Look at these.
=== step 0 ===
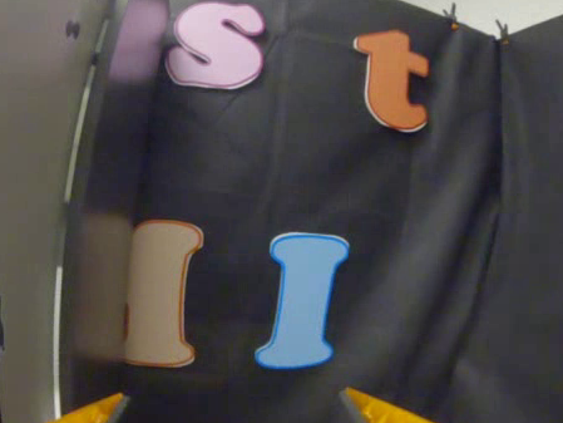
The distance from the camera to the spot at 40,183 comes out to 27cm.
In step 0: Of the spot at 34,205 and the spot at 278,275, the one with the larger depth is the spot at 278,275.
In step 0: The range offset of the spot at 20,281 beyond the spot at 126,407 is 12cm.
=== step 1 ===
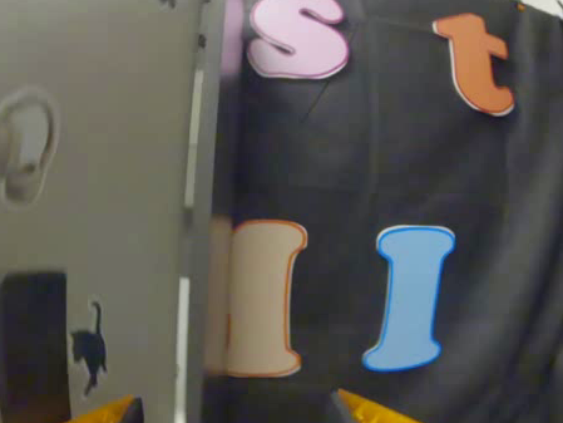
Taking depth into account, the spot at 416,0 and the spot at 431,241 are 60cm apart.
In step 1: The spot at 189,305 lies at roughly 31cm from the camera.
